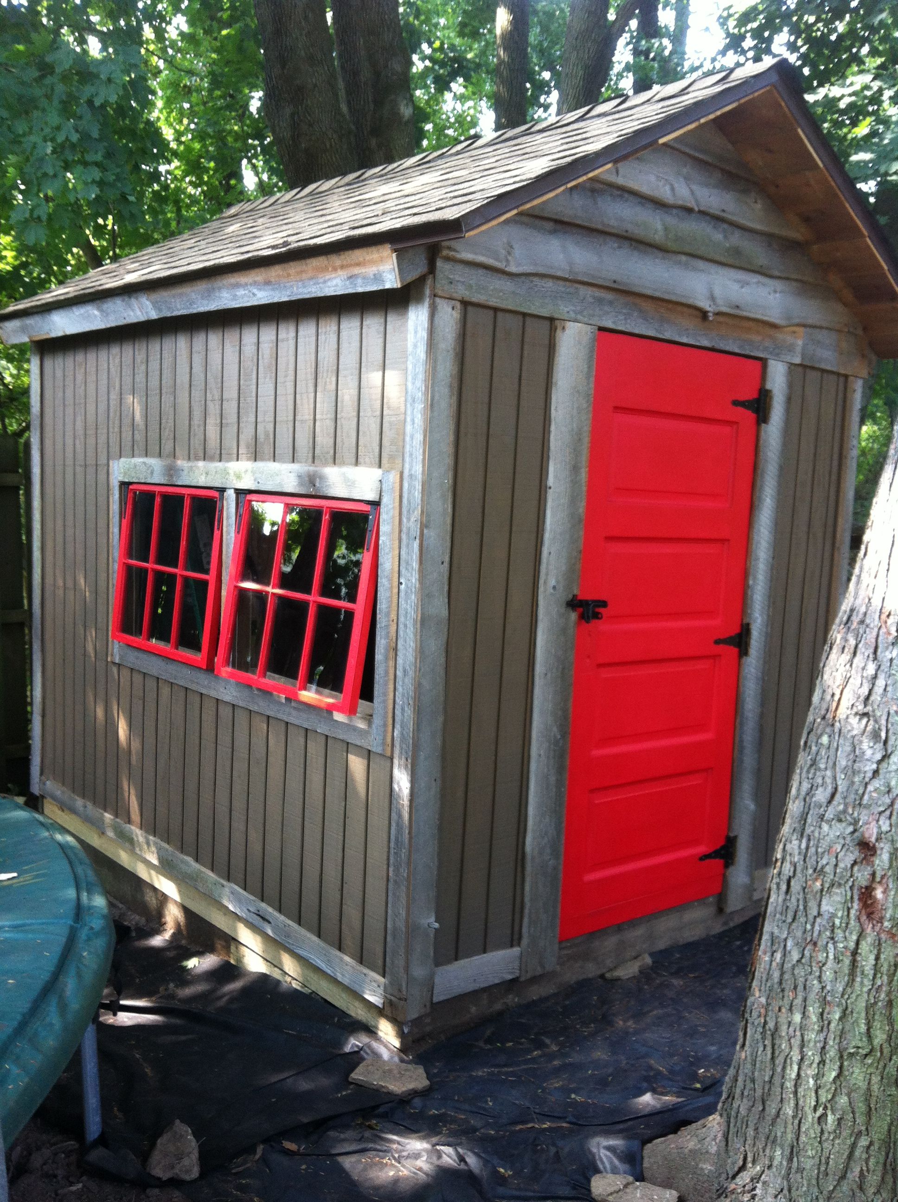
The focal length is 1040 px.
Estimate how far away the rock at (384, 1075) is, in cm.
342.6
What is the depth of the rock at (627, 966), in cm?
424.6
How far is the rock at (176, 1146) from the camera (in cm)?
303.7
